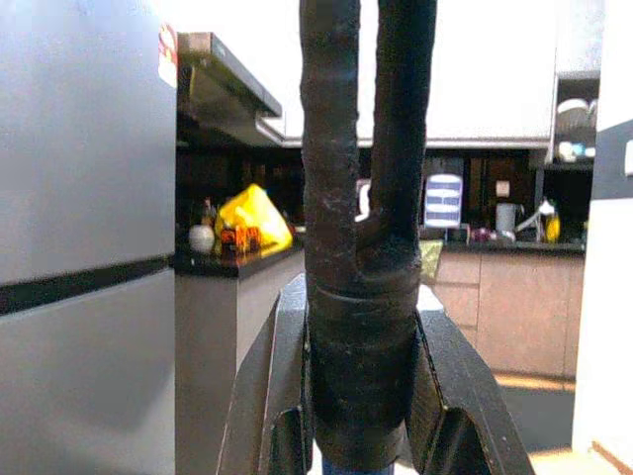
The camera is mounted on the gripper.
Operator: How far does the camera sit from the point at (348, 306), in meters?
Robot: 0.065 m
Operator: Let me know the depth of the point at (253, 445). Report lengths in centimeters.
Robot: 5.9 cm
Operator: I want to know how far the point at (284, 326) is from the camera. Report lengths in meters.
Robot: 0.079 m
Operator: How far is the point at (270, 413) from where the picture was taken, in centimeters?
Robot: 6.2 cm
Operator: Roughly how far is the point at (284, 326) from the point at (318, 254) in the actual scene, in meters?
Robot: 0.021 m
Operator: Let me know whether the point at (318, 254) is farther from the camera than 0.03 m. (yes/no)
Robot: Yes
